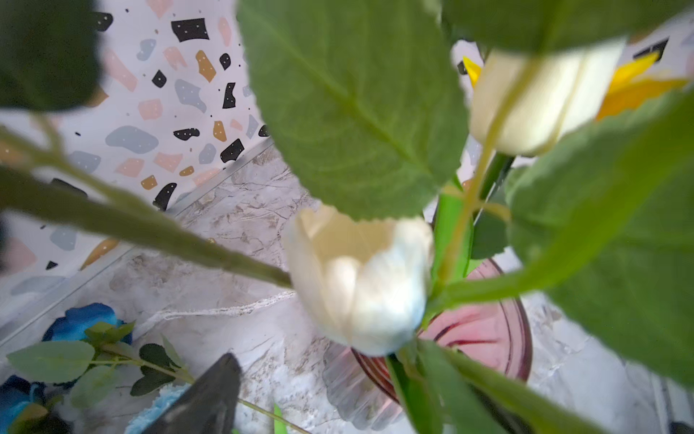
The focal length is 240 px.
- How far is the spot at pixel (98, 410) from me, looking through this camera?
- Around 25.0 centimetres.
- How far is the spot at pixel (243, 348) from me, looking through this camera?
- Around 29.9 centimetres.
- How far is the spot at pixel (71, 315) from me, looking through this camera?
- Around 25.1 centimetres.
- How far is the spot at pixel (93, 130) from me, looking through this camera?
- Around 29.9 centimetres.
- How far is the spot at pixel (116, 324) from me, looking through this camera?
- Around 28.0 centimetres.
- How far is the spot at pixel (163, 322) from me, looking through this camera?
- Around 30.6 centimetres.
